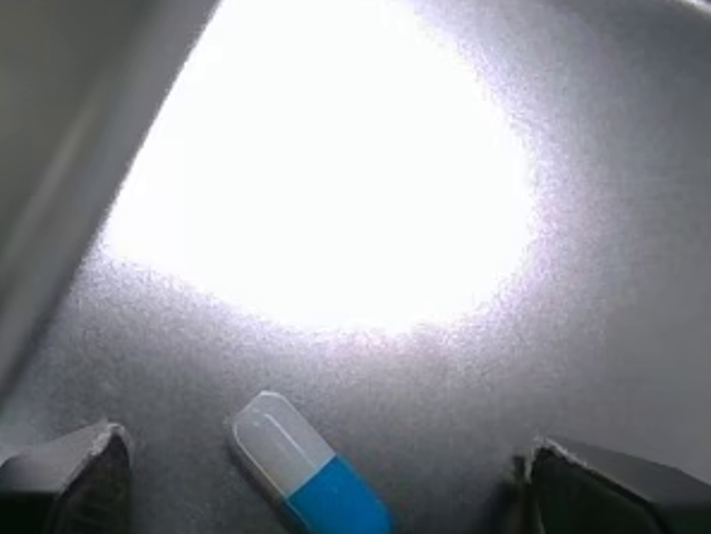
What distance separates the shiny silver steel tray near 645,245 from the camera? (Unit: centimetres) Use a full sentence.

From where the picture was taken, the shiny silver steel tray near 645,245 is about 11.5 cm away.

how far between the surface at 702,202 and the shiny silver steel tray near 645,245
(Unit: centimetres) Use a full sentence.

Measured in 3D, the distance from the surface at 702,202 to the shiny silver steel tray near 645,245 is 0.9 cm.

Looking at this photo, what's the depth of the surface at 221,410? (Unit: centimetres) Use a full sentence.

In this image, the depth of the surface at 221,410 is roughly 10.1 cm.

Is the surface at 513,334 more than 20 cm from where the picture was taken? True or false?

false

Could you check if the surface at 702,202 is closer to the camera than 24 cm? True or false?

true

